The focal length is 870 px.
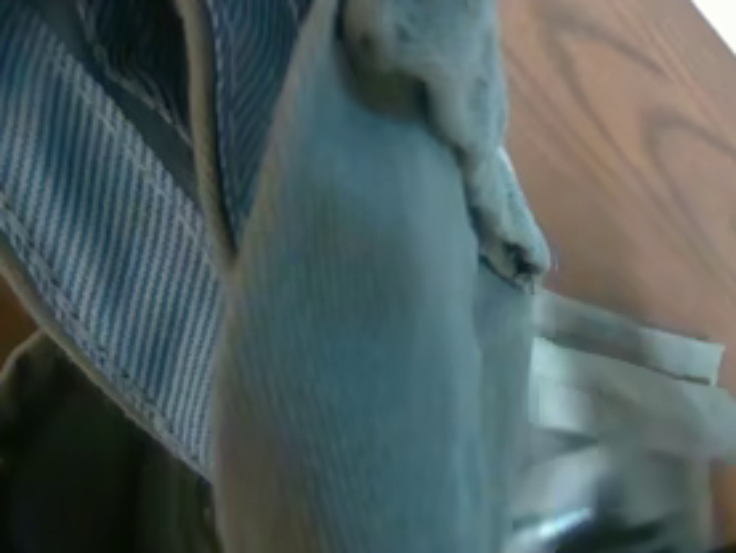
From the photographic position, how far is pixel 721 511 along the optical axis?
484mm

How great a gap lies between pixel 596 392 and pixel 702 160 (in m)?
0.177

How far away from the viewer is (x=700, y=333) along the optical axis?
19.38 inches

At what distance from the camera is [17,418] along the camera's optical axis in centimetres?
25.0

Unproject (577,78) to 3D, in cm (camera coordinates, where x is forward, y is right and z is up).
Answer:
(45.5, 11.1, 10.4)

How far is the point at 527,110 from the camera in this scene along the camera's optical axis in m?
0.427

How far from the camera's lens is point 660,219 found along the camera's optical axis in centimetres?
48.2

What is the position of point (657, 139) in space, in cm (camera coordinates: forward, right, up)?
(49.0, 16.5, 7.8)

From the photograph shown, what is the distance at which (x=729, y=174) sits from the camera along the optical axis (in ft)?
1.746

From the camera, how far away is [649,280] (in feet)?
1.544

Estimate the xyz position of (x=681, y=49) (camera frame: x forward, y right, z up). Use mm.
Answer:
(516, 188, 136)

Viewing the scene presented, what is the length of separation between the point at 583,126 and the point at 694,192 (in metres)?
0.103

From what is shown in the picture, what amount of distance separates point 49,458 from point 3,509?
1.8 centimetres

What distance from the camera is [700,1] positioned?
0.530 m

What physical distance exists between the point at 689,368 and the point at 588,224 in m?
0.110

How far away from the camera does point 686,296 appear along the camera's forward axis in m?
0.489
